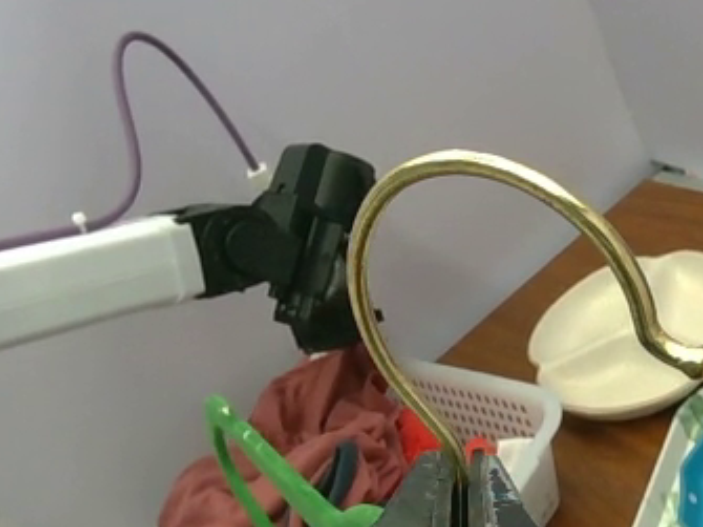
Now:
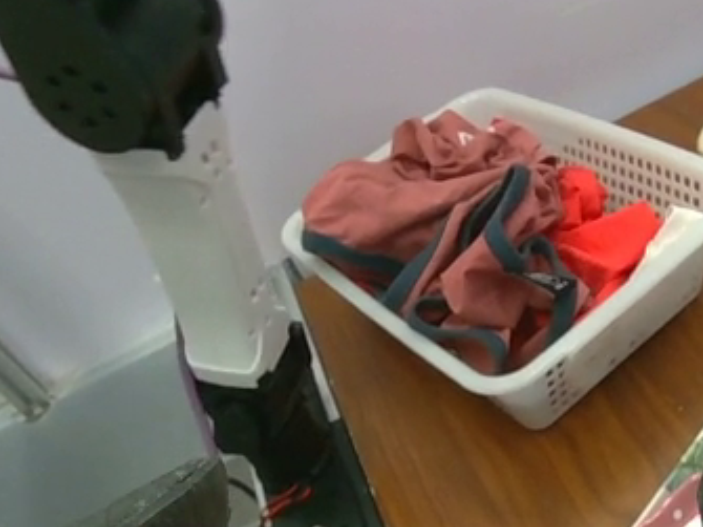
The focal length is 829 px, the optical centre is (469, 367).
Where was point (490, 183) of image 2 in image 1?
[323, 462]
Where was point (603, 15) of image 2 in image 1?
[419, 254]
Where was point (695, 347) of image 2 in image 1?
out of view
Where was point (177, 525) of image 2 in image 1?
on the gripper
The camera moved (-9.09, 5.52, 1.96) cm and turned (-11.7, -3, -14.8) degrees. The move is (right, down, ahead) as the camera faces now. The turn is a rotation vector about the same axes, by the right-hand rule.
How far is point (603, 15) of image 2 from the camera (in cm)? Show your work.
In image 1: (419, 254)
Lens distortion: small
With the camera's turn undone = (419, 254) rotated by (11.7, 3, 14.8) degrees = (515, 72)
Disparity in x = 515 - 603 = -88 px
Pixels from centre = 515 - 469 = 46 px
Depth = (focal length × move right - pixels from centre × move ahead) / disparity = (829 × (-9.09) - 46 × 1.96) / (-88) = (-7535.61 - 90.16) / (-88) = -7625.77 / (-88) = 86.7 cm
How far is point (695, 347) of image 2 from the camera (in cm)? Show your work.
In image 1: out of view, so can't triangulate
Depth by eye ≈ 65.0 cm
